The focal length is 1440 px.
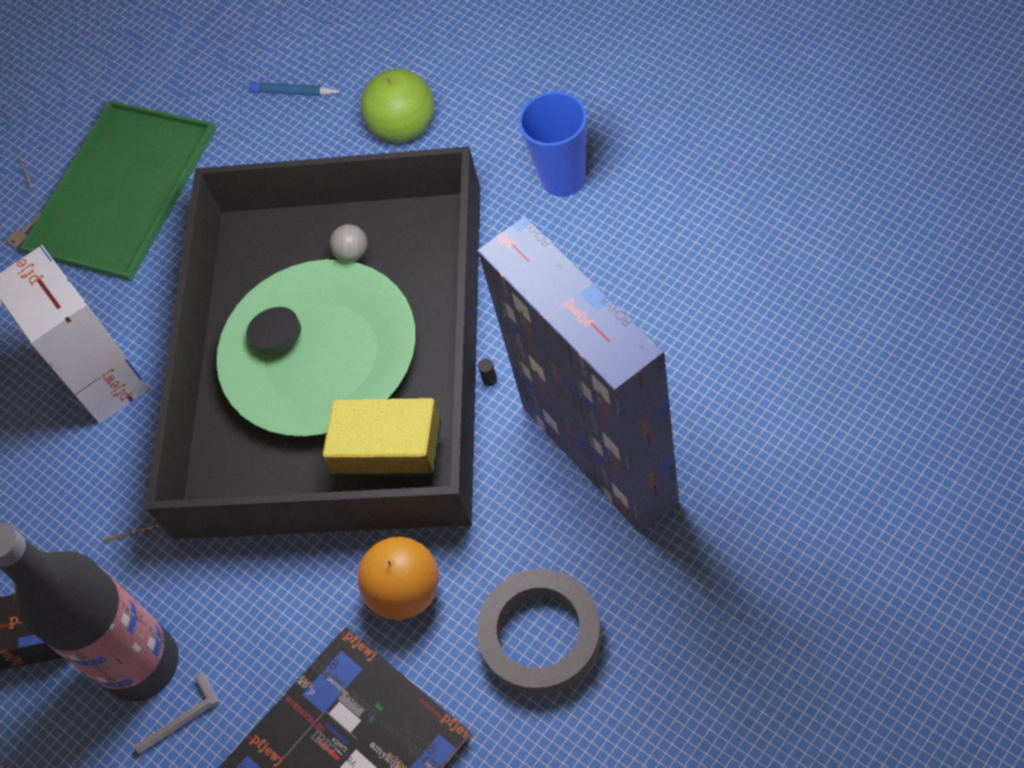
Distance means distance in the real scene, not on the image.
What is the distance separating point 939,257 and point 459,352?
496mm

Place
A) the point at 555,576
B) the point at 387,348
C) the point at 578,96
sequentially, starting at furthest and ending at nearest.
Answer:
the point at 578,96 > the point at 387,348 > the point at 555,576

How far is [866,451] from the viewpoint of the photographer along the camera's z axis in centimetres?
136.5

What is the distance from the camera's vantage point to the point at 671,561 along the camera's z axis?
1339 mm

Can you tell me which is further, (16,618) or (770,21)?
(770,21)

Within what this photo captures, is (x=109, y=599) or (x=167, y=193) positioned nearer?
(x=109, y=599)

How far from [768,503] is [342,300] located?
0.495 m

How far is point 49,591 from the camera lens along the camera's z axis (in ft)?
3.804

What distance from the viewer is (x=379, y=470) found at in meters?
1.374

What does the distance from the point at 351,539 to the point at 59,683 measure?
1.005ft

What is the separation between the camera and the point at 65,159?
1685 millimetres

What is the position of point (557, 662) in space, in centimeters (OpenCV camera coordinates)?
(4.1, 24.8, 128.3)

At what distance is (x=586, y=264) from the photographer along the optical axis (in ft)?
4.958

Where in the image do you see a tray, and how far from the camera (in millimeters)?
(120, 189), 1647 millimeters

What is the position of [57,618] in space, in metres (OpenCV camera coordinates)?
(-0.371, 0.191, 1.175)

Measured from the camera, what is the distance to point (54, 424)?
4.952ft

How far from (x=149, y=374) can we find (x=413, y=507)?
36.1 centimetres

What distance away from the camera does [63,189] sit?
1.657m

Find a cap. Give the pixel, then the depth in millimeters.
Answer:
(273, 330), 1489 millimeters
